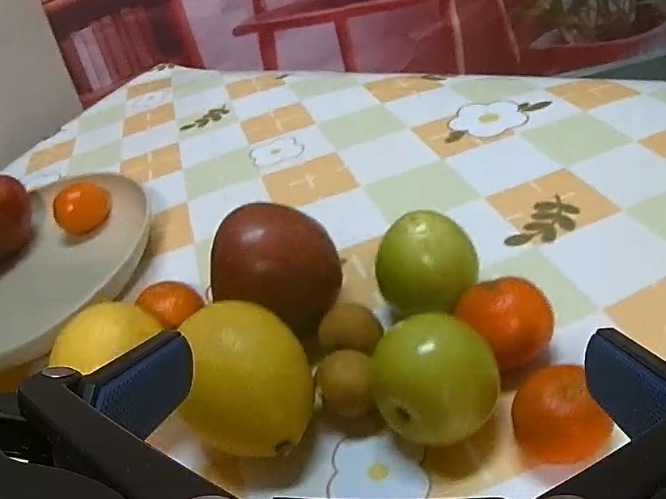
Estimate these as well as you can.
Input: Seen in the photo, is the green fruit at pixel (437, 384) positioned left or right of the plate at pixel (32, 293)?
[A] left
[B] right
Output: B
Input: Which way, closer to the camera or farther from it, must the plate at pixel (32, 293) be carried to arrive at the green fruit at pixel (437, 384)?
[A] closer
[B] farther
Output: A
Input: Based on the image, is the green fruit at pixel (437, 384) less than 9.2 centimetres across?
[A] Yes
[B] No
Output: A
Input: Taking the plate at pixel (32, 293) as the reference point, is the orange at pixel (508, 311) to the right or to the left in the picture?
[A] right
[B] left
Output: A
Input: To end up at the orange at pixel (508, 311), does the plate at pixel (32, 293) have to move farther from the camera or closer to it?
[A] closer
[B] farther
Output: A
